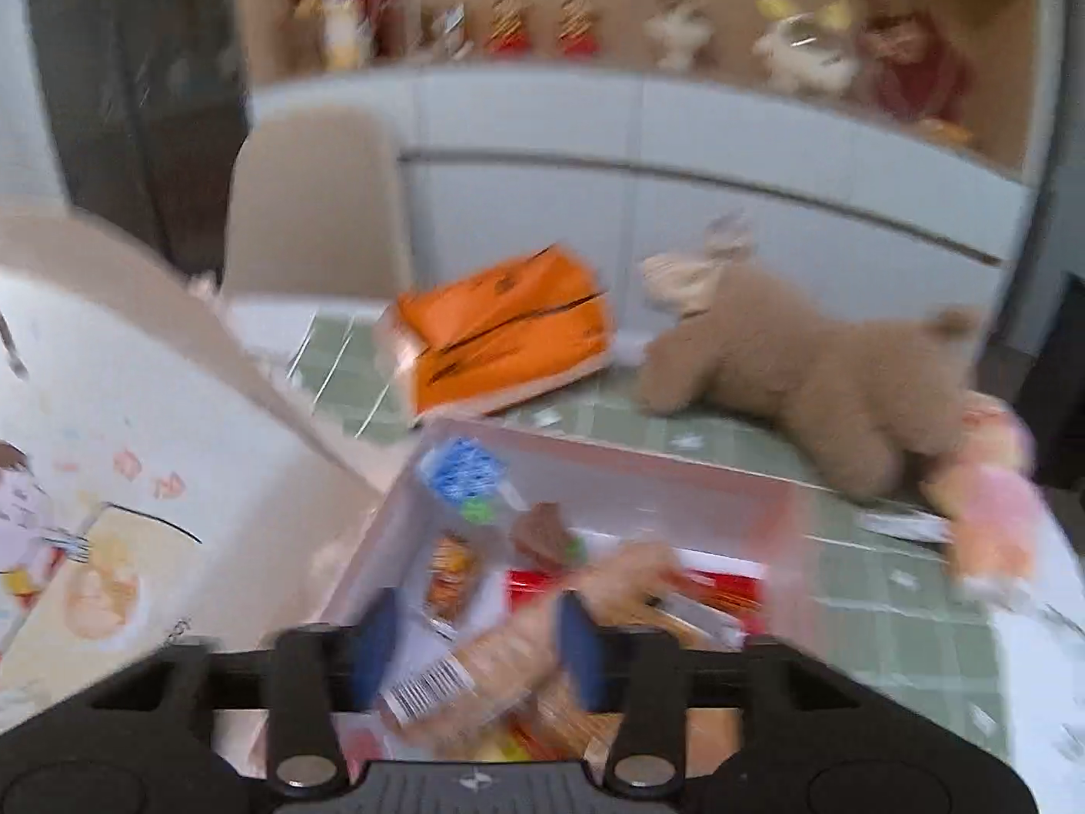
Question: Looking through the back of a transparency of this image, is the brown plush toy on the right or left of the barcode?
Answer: Left.

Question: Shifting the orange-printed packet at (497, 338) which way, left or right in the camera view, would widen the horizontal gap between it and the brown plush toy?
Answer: Left.

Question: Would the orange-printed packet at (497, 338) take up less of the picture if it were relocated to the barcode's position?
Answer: No.

